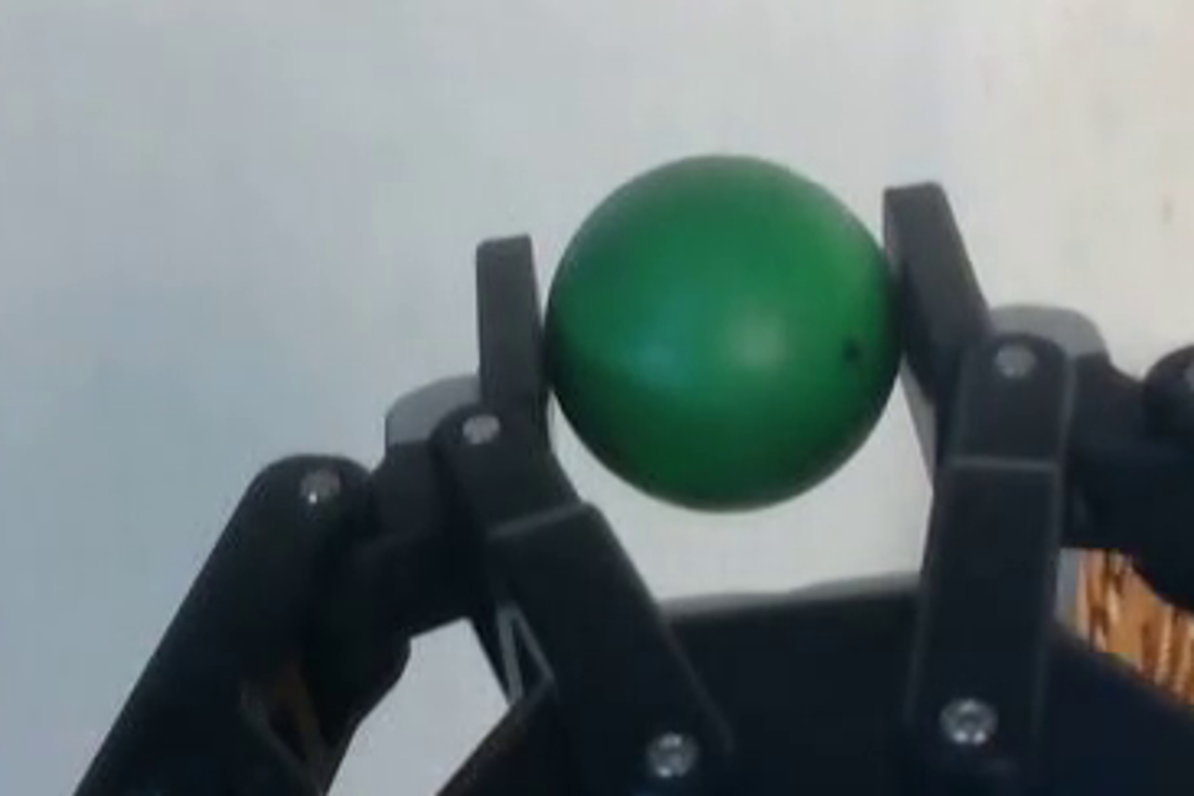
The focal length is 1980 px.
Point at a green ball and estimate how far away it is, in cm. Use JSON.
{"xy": [719, 301], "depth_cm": 19.6}
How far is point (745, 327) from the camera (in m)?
0.196
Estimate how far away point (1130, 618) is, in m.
0.491
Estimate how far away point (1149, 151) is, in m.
0.458
